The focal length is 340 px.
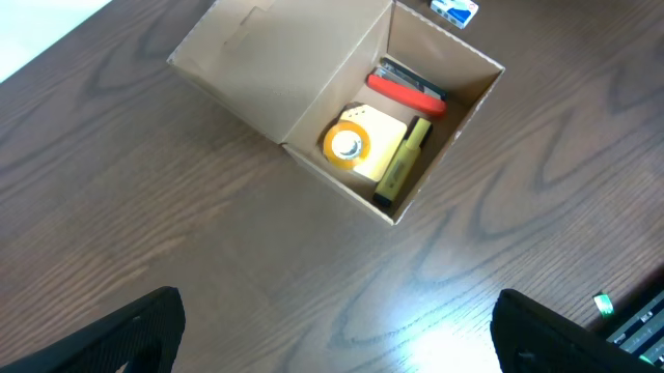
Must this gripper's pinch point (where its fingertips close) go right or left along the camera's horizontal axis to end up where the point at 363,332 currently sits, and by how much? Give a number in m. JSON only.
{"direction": "right", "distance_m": 0.035}

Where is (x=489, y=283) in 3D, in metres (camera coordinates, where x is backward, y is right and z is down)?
(-0.394, 0.181, 0.113)

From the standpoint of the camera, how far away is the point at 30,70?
1.575ft

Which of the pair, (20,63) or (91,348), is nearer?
(91,348)

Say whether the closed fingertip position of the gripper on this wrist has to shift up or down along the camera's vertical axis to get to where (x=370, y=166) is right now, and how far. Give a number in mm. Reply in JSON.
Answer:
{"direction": "up", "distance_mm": 59}

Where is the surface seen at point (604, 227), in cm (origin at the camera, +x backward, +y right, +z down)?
(-39.3, 31.8, 4.8)

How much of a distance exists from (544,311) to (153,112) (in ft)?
1.636

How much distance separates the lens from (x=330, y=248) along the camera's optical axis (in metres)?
0.413

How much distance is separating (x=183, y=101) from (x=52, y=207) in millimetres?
225

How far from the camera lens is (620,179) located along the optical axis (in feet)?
1.313

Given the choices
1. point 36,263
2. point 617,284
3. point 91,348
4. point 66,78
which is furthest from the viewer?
point 66,78

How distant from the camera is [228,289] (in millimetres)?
414

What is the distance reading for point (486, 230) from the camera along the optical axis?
40.3 centimetres

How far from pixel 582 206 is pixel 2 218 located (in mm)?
744

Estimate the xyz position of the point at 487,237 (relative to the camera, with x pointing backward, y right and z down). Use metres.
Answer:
(-0.402, 0.182, 0.061)

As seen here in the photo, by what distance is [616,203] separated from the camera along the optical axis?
0.396 metres

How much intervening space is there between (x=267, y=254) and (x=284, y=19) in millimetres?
272

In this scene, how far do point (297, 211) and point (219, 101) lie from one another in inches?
6.23

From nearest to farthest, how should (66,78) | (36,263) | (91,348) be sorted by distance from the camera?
(91,348) → (36,263) → (66,78)

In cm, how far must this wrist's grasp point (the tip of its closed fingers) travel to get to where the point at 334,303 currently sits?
32.6

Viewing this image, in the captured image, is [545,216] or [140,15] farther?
[140,15]

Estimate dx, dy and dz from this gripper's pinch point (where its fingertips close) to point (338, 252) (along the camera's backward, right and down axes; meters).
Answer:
(-0.316, 0.006, 0.046)

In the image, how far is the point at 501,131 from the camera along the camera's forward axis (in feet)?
1.375

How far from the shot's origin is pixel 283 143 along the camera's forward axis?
0.338 metres

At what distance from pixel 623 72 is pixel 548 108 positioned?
0.343 ft

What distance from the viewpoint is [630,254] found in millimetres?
387

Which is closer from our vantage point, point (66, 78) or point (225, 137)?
point (225, 137)
